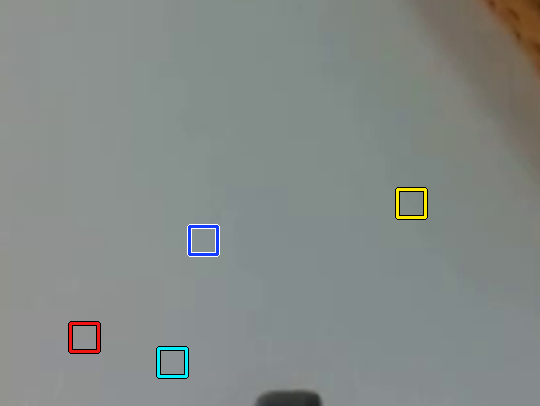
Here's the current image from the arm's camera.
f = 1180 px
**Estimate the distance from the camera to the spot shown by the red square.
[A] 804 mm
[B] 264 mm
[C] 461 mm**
C

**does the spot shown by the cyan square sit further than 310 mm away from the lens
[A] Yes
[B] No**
A

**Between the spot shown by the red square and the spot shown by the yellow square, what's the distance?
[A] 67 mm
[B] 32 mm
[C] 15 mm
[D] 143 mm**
D

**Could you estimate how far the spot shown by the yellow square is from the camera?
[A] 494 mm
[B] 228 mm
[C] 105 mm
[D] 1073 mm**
A

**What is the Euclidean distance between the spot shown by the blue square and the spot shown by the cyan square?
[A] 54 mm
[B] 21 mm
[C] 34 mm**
A

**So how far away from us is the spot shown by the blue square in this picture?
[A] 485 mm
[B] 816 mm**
A

